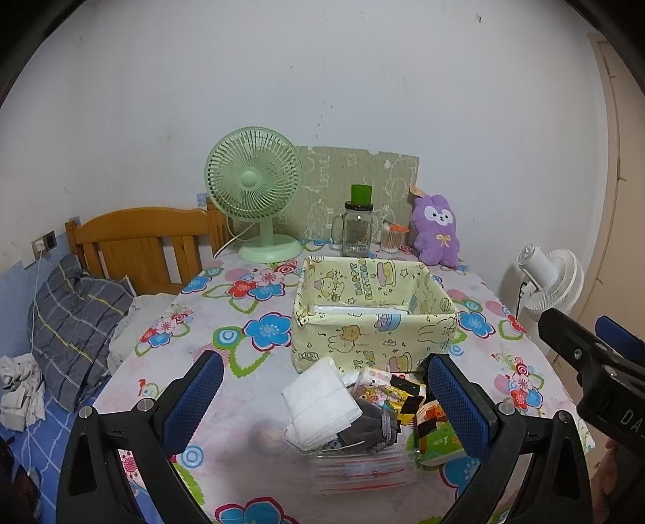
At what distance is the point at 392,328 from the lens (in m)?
0.260

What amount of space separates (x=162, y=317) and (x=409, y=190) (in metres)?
0.710

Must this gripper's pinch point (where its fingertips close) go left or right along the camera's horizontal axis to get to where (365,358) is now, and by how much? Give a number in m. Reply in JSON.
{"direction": "right", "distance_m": 0.048}

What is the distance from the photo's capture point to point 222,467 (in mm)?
179

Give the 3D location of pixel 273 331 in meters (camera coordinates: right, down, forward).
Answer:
(-0.079, 0.077, 0.375)

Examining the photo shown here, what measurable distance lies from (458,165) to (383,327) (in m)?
0.655

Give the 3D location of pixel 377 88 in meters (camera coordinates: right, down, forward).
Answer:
(0.150, -0.549, 0.535)

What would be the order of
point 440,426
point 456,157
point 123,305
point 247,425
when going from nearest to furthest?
point 440,426 < point 247,425 < point 456,157 < point 123,305

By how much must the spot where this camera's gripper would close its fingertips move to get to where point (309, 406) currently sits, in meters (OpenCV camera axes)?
(-0.014, 0.086, 0.087)

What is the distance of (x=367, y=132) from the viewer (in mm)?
604

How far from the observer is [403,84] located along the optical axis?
522 mm

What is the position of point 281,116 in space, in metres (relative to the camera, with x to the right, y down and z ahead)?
(-0.123, -0.469, 0.585)

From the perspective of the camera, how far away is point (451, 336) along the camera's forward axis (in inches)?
10.68

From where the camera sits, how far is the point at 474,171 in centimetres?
63.2

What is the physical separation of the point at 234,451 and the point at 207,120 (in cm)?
81.0

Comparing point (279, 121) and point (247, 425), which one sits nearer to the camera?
point (247, 425)

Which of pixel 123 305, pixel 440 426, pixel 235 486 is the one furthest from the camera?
pixel 123 305

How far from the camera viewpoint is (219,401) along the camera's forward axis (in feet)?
0.828

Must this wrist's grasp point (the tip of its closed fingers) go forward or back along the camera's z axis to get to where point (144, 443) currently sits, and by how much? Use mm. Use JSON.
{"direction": "back", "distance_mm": 87}

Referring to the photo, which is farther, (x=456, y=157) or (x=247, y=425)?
(x=456, y=157)

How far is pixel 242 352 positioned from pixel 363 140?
2.033 ft

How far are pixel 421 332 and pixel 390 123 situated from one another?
0.609m

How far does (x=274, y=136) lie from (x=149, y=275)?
0.741 m

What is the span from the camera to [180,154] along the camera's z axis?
622 millimetres

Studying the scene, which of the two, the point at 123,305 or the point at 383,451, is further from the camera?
the point at 123,305

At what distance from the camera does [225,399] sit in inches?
10.14

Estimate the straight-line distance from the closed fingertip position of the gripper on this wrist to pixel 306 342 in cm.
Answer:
14.0
